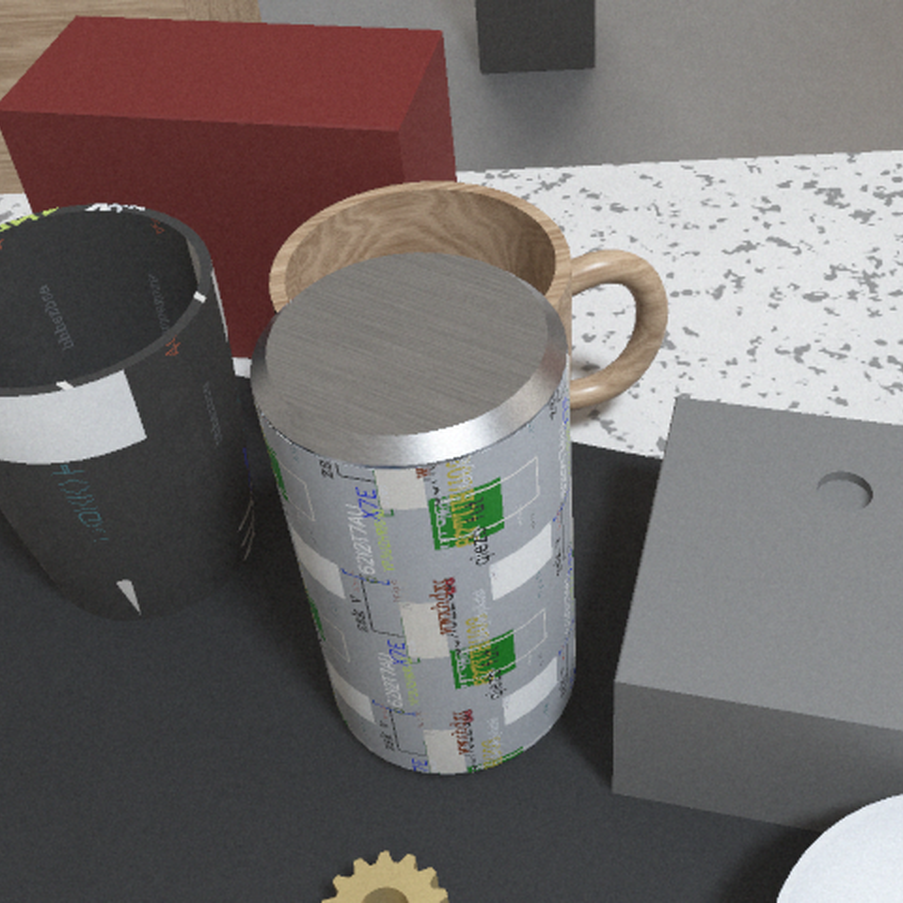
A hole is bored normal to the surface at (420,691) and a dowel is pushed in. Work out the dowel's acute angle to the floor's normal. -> 90 degrees
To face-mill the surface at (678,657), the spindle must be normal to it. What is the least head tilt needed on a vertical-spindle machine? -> 0 degrees
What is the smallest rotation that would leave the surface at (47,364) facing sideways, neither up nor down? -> 5 degrees
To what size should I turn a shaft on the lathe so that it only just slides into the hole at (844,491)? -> 1.4 centimetres
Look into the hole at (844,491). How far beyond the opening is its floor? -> 0.3 centimetres
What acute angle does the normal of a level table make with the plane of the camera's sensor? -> 45 degrees
